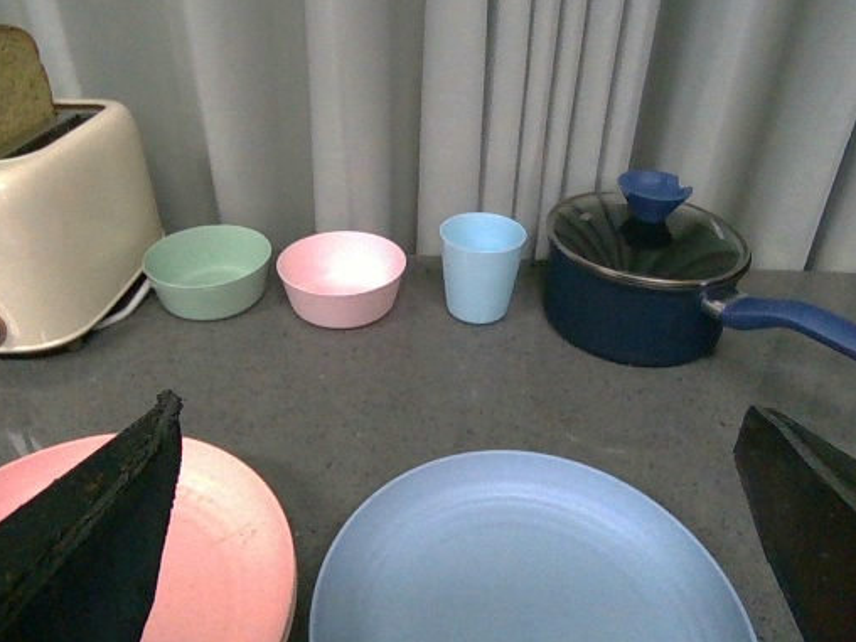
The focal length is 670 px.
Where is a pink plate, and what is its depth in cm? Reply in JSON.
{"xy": [224, 535], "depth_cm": 39.9}
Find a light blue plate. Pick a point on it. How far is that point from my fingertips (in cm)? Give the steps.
Where the fingertips would meet: at (452, 425), depth ≈ 10.0 cm
Light blue plate: at (535, 580), depth ≈ 38.2 cm
Forward = object depth − fingertip depth = 38.2 − 10.0 = 28.2 cm
Right of the fingertips ≈ 6.9 cm
Down from the fingertips ≈ 15.3 cm
Total distance = √(forward² + right² + down²) = √(28.2² + 6.9² + 15.3²) = 32.8 cm
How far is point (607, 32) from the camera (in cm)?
58.6
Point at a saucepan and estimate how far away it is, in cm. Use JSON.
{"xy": [644, 283], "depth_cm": 51.7}
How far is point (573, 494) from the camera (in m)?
0.420
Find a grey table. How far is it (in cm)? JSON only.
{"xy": [368, 385], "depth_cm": 54.2}
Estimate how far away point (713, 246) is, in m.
0.560
